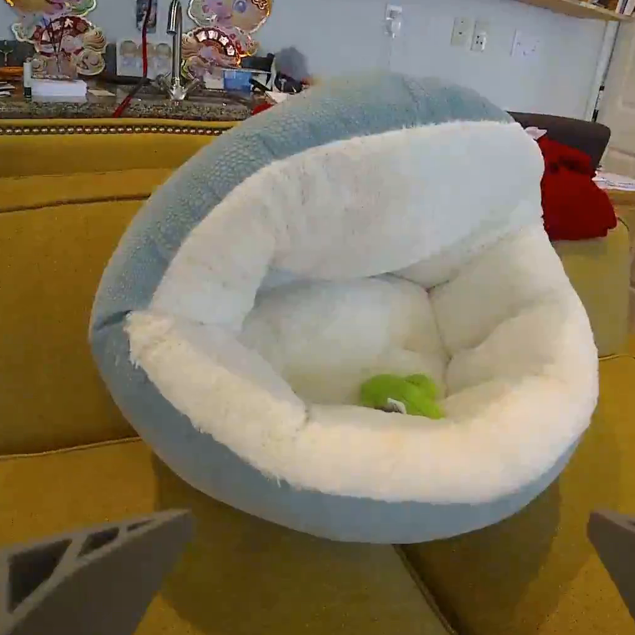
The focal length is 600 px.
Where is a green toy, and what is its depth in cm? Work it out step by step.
Location: (398, 394)
Endpoints: (361, 386), (437, 397)
Size in pixels = √((437 − 361)² + (397 − 386)²) = 77 px
Physical size ≈ 7.2 cm
Distance from the camera = focal length × physical size / size in pixels = 600 × 7.2 / 77 = 56.1 cm
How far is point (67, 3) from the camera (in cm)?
163.9
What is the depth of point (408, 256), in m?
0.549
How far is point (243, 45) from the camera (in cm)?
193.1
